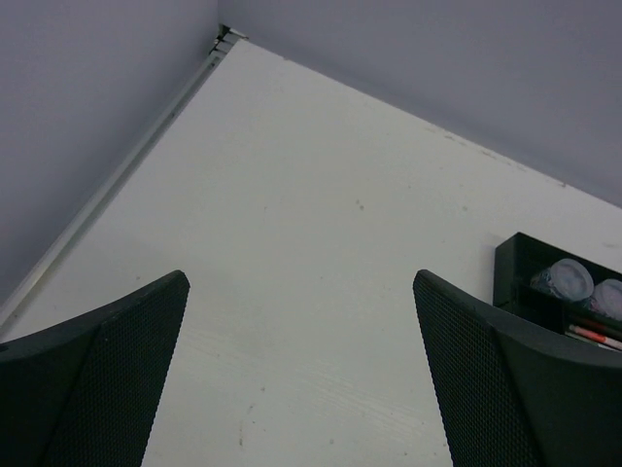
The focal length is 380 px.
[request] Which one is farther, camera-wise: the spot at pixel [211, 350] or the spot at pixel [423, 54]? Answer in JSON.
[reply] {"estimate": "spot at pixel [423, 54]"}
[request] Note to self: check how much farther the spot at pixel [239, 157] is from the camera than the spot at pixel [34, 220]. (Unit: cm) Answer in JSON.
[reply] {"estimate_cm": 13.0}
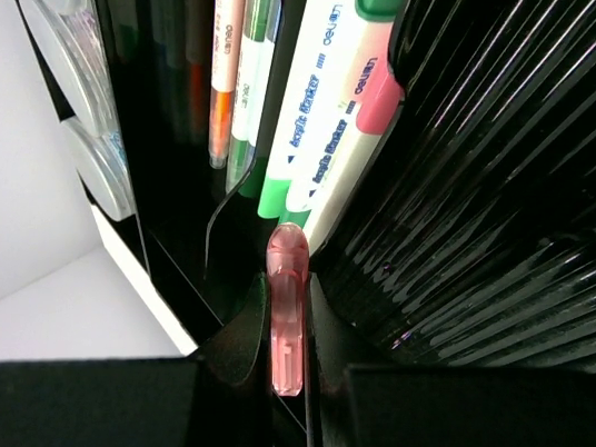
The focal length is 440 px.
[request] Which one is farther, camera-wise: the spot at pixel [91, 130] or the spot at pixel [252, 251]? Answer in JSON.
[reply] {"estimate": "spot at pixel [252, 251]"}
[request] Note to self: check how much farther the spot at pixel [40, 170] is from the camera than the spot at pixel [120, 112]. (Unit: cm) Answer in JSON.
[reply] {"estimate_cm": 44.2}
